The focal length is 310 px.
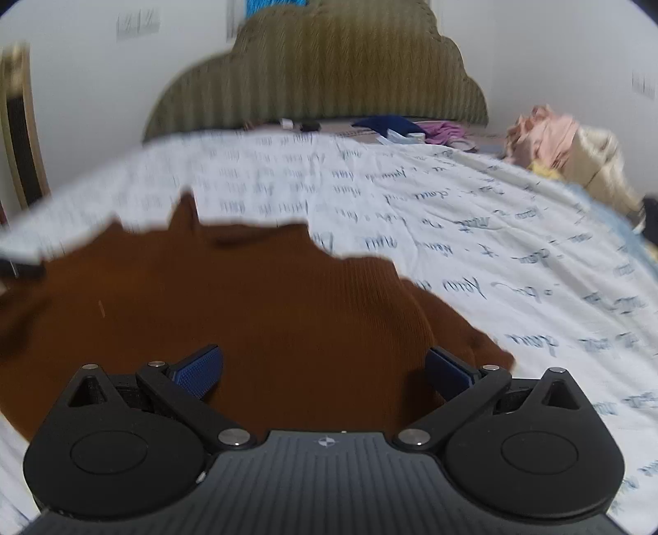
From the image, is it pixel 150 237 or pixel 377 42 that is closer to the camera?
pixel 150 237

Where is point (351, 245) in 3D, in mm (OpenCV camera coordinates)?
(26, -30, 299)

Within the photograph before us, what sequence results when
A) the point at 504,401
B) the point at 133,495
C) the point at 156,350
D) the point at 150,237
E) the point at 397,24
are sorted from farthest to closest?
the point at 397,24 > the point at 150,237 > the point at 156,350 > the point at 504,401 > the point at 133,495

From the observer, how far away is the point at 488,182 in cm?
43.9

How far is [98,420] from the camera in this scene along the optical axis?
0.050 metres

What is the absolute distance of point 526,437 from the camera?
49mm

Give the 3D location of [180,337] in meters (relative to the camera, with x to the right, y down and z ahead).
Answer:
(-0.094, 0.040, 0.182)

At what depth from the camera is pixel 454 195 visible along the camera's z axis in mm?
384

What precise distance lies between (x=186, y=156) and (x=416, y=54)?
1.407 metres

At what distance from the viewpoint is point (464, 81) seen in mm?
1503

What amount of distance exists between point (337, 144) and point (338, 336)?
0.434m

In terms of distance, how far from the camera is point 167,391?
7.0cm

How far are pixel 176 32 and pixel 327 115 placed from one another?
76.6cm

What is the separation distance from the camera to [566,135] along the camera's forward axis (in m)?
0.662

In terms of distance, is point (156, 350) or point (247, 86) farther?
point (247, 86)

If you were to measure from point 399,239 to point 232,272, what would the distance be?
0.560 feet

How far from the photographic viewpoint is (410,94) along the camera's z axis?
1.381m

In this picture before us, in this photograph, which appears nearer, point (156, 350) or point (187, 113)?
point (156, 350)

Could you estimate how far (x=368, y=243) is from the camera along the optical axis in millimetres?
304

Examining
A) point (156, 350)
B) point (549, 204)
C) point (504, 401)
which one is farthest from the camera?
point (549, 204)

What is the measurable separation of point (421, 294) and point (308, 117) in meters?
1.213

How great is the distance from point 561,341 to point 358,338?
16.9 centimetres

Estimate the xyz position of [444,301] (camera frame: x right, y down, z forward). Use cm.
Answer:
(9.5, 2.0, 23.1)
